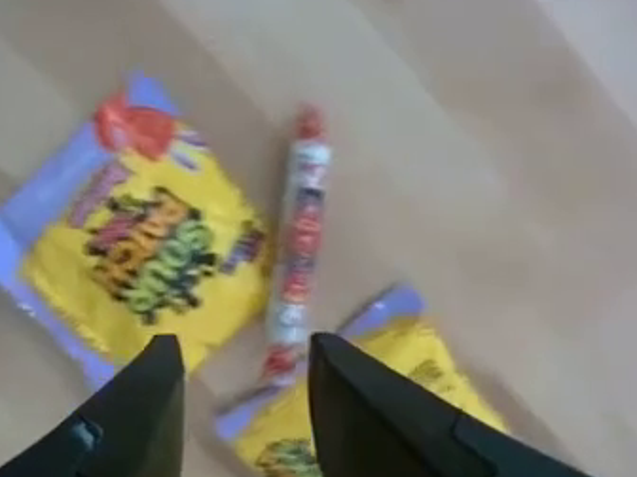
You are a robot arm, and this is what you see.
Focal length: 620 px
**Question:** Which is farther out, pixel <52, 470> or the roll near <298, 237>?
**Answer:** roll near <298, 237>

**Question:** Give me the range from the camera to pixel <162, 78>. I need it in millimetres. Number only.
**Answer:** 193

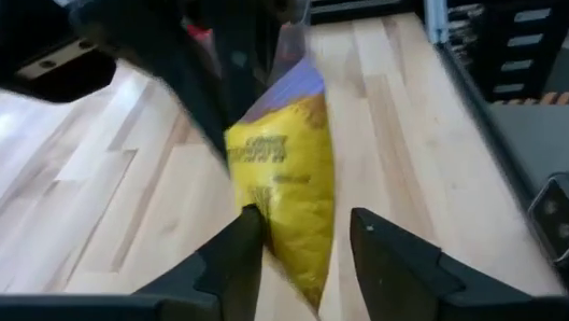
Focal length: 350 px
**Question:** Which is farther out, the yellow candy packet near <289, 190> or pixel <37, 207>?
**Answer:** pixel <37, 207>

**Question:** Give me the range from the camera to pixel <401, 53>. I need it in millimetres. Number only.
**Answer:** 465

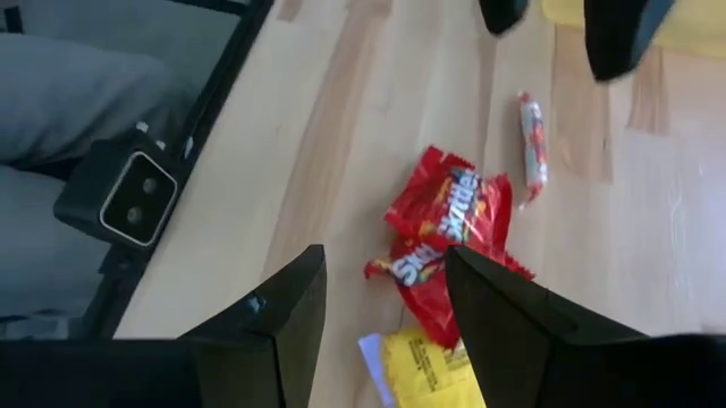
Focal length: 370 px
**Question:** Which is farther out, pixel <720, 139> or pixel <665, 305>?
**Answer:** pixel <720, 139>

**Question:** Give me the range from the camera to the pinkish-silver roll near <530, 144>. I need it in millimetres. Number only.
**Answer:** 246

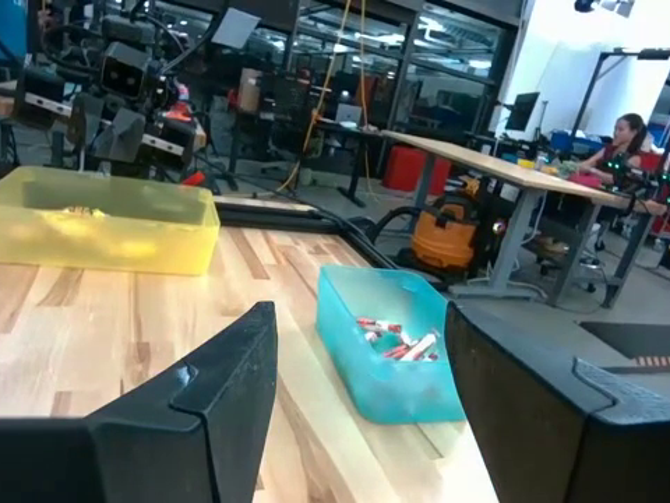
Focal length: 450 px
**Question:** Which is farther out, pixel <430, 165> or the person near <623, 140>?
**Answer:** pixel <430, 165>

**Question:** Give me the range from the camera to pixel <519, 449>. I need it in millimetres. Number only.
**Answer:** 79

